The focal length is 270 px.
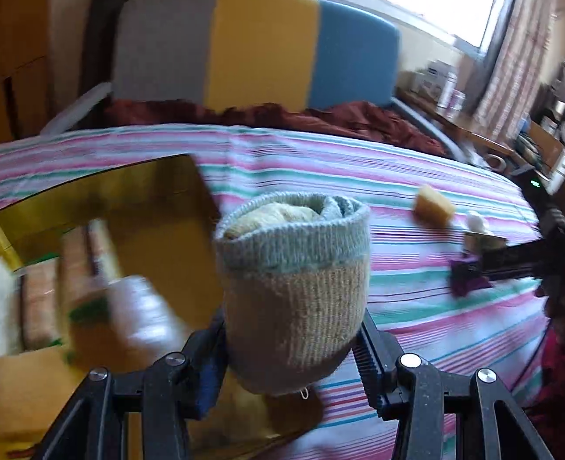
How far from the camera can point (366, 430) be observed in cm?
14.8

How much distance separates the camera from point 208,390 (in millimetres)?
72

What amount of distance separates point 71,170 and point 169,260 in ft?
0.881

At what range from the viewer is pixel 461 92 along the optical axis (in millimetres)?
1190

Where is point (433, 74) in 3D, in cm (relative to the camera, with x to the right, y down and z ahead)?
(76.2, -80.6, 105.1)

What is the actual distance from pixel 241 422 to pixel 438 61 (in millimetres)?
1566

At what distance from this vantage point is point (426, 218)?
0.357 meters

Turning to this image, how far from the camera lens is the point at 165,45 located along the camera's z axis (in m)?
0.723

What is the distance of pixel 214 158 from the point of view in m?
0.374

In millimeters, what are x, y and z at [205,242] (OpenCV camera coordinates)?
(-76, 12, 259)

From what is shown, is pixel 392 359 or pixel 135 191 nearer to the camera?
pixel 392 359

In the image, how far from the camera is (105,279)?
186 millimetres

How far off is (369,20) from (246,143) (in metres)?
0.870

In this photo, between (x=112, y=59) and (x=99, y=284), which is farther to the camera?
(x=112, y=59)

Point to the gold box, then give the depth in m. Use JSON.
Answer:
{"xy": [152, 197], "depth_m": 0.287}

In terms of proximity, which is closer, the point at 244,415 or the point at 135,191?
the point at 244,415

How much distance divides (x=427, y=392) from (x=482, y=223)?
1.239 feet

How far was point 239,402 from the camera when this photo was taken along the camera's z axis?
0.519ft
